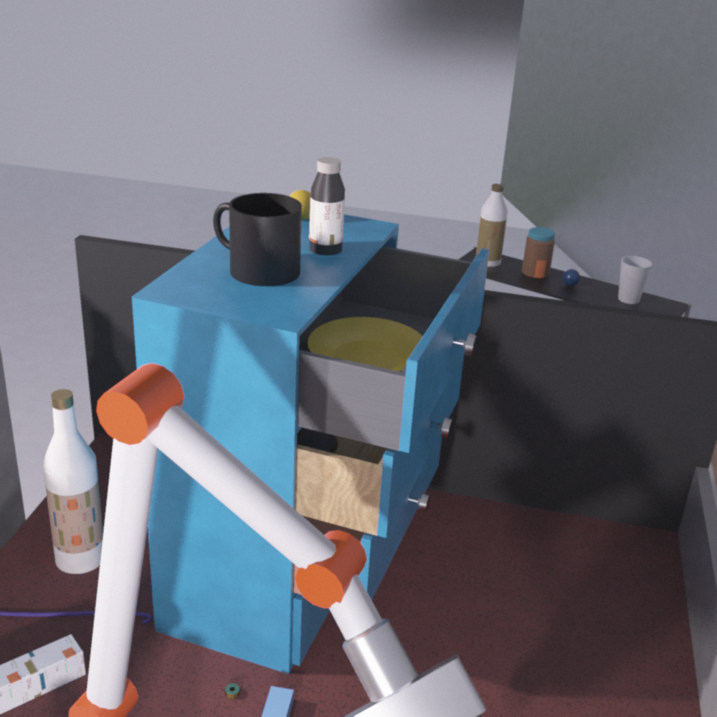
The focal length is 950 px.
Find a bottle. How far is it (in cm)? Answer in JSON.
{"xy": [72, 492], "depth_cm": 139.5}
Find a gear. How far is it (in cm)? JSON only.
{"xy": [232, 691], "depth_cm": 127.2}
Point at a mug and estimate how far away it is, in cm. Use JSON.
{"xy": [262, 238], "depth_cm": 113.3}
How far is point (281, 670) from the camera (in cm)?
131.8
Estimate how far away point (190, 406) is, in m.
1.160
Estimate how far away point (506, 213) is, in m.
2.449
